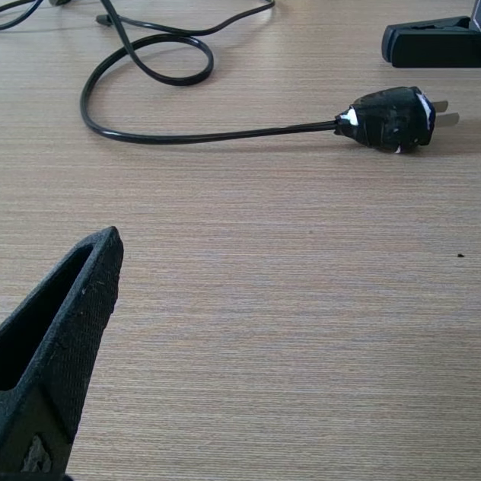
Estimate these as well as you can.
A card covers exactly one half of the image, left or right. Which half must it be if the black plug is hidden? right
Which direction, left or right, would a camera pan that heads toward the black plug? right
